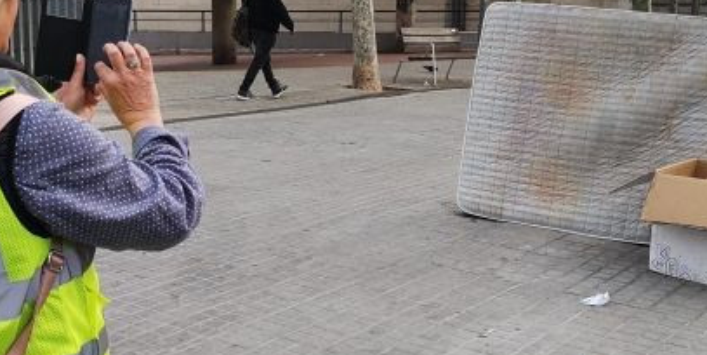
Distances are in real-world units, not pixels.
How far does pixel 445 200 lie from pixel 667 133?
179cm

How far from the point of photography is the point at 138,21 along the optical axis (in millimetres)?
29030

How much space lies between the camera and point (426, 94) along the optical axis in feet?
49.9

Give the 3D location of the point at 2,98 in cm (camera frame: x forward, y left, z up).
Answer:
(159, 56, 12)

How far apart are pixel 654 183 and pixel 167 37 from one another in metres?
23.9

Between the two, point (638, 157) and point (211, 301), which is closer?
point (211, 301)

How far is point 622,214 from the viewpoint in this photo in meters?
6.42

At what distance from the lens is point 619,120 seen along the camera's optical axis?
6.44 m

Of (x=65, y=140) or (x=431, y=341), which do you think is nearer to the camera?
(x=65, y=140)

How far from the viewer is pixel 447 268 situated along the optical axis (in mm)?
5876

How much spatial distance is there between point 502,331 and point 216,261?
1.76 m

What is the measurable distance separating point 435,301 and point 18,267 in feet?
12.5

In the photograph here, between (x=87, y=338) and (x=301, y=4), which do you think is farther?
(x=301, y=4)

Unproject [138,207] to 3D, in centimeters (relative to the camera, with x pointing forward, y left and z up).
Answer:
(169, 36, -5)

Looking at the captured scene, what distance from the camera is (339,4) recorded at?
28760 millimetres

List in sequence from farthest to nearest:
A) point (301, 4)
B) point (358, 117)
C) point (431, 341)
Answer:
point (301, 4), point (358, 117), point (431, 341)

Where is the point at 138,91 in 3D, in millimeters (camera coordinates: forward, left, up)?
(1814, 387, 154)

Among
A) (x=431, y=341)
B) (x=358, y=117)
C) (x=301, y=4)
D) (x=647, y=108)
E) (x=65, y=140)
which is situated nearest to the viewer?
(x=65, y=140)

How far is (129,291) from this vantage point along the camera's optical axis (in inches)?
207

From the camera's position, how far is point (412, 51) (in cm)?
2154

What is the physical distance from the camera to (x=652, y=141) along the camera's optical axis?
6.37 m

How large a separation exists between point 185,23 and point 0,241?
27.8 metres

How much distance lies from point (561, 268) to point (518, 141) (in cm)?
110
